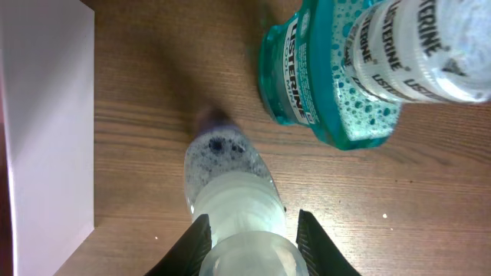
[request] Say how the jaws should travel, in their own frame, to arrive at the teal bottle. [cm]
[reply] right: 3.0 cm / up: 4.2 cm / forward: 3.3 cm
